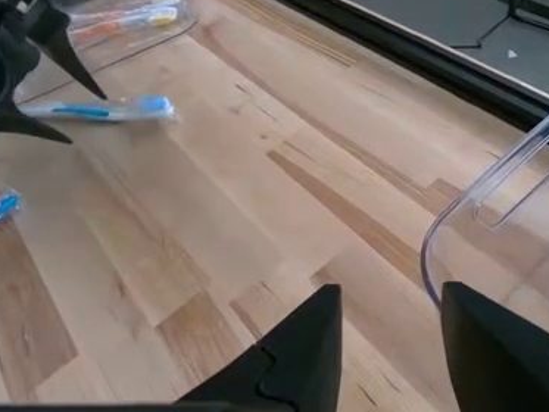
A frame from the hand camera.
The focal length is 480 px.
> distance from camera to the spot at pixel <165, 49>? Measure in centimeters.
Estimated at 51.5 cm.
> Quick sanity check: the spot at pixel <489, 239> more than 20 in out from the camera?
nope
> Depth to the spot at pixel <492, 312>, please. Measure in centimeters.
The spot at pixel <492, 312> sits about 8.1 cm away.
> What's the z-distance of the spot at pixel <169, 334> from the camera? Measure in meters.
Estimated at 0.303 m.
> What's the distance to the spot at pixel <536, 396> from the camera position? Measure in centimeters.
That's 5.7 cm.
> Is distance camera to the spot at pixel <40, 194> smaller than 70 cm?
yep
